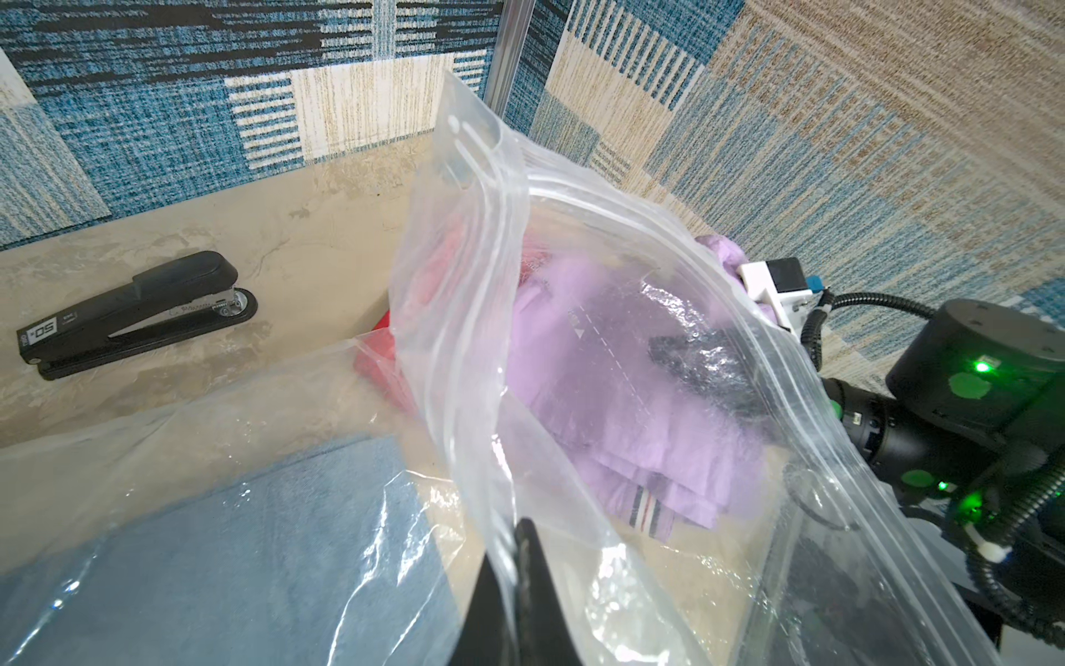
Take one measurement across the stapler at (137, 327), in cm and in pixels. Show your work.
True span ≈ 6.1 cm
Opposite edges: (125, 284), (145, 352)
Span in the image = √((145 - 125)² + (352 - 284)²) = 71 px
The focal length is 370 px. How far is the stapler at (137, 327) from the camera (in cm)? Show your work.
Distance = focal length × true span / span in the image = 370 × 6.1 / 71 = 31.8 cm
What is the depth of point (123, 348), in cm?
32.1
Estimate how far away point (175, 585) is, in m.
0.233
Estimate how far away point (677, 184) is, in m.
0.559
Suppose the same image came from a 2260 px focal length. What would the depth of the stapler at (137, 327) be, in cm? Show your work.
Distance = focal length × true span / span in the image = 2260 × 6.1 / 71 = 194.2 cm
